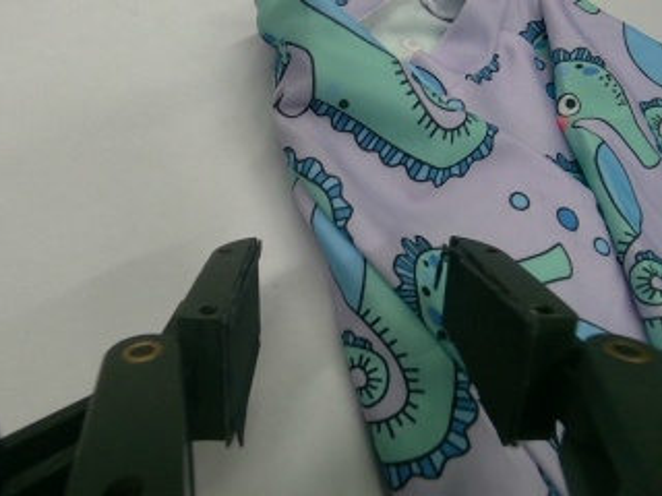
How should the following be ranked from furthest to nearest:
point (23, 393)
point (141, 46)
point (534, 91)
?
point (534, 91), point (141, 46), point (23, 393)

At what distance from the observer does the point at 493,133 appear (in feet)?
0.46

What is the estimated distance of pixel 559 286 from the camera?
0.382 feet

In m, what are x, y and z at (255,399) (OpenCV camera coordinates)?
(-0.019, 0.037, 0.109)

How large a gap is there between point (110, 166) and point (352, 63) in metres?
0.08

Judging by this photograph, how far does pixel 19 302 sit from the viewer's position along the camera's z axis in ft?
0.35

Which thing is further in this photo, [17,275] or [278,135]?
[278,135]

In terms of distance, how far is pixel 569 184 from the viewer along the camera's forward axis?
140 millimetres

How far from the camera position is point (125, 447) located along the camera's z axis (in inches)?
1.93

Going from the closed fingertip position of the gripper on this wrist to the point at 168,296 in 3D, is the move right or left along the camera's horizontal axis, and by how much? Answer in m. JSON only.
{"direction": "left", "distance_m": 0.047}

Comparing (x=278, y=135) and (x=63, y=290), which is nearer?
(x=63, y=290)

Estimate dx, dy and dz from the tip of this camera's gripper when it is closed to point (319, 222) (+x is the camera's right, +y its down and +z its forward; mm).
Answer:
(-7, -13, 3)

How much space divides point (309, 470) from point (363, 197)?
0.07 metres

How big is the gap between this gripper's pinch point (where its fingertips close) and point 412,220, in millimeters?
23

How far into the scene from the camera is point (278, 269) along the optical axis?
0.411 feet

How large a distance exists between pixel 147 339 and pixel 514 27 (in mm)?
192

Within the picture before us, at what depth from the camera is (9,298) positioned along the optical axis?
0.348 ft

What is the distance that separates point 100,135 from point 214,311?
0.307 ft

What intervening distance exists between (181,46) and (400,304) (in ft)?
0.40

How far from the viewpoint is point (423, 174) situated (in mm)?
128

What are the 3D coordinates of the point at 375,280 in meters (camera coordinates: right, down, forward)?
(0.010, 0.007, 0.103)

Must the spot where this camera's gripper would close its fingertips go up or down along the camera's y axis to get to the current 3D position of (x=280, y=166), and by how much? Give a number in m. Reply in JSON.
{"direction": "up", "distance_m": 0.032}

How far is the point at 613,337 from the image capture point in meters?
0.07

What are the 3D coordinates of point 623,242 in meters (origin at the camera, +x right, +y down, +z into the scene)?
(0.087, -0.002, 0.138)

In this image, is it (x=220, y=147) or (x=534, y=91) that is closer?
(x=220, y=147)

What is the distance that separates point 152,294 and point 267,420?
0.04m

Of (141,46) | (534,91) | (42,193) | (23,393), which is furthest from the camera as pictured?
(534,91)
